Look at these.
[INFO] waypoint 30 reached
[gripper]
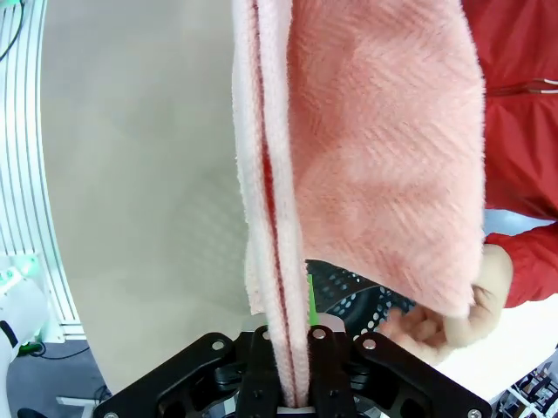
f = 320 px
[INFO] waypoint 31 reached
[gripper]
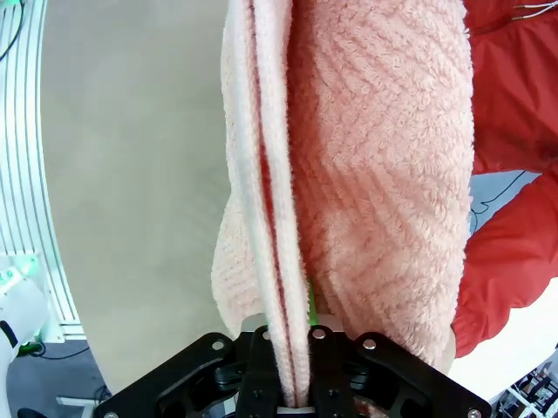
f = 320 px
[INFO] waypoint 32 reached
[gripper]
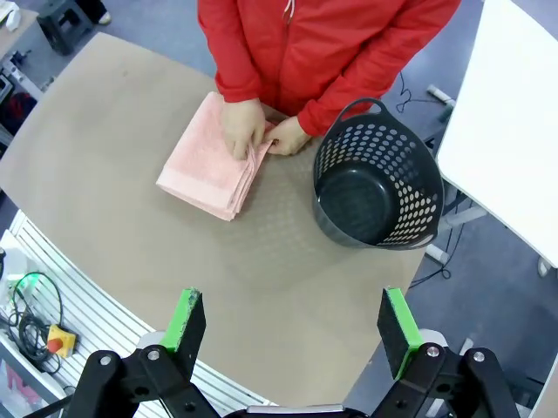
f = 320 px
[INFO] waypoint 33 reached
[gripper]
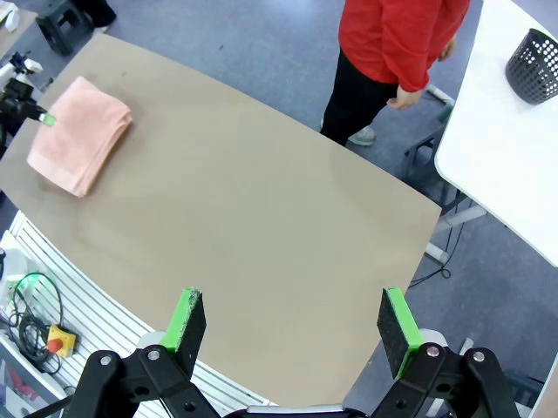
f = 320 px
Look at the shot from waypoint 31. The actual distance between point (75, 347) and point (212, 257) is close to sixty-one inches.
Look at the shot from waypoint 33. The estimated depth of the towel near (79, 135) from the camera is twenty-six inches.
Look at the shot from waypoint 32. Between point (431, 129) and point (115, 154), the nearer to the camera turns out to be point (115, 154).
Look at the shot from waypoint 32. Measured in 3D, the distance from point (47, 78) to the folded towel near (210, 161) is eighty-seven inches.
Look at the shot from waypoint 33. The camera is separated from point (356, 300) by twenty-seven inches.
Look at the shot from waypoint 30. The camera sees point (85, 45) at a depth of fifteen inches.
